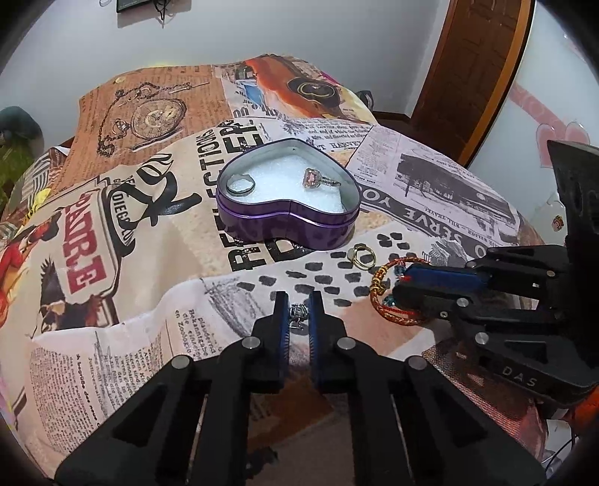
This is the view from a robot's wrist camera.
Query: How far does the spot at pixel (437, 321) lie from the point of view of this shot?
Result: Maybe 4.9 inches.
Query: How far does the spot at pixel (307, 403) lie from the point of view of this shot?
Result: Maybe 3.5 inches.
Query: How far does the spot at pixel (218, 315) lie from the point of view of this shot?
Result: Maybe 4.5 inches.
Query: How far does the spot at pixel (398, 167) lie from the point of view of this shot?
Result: Maybe 9.6 inches.
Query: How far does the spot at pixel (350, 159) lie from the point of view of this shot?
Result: Maybe 9.4 inches.
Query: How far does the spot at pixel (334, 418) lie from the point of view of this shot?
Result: Maybe 3.3 inches.
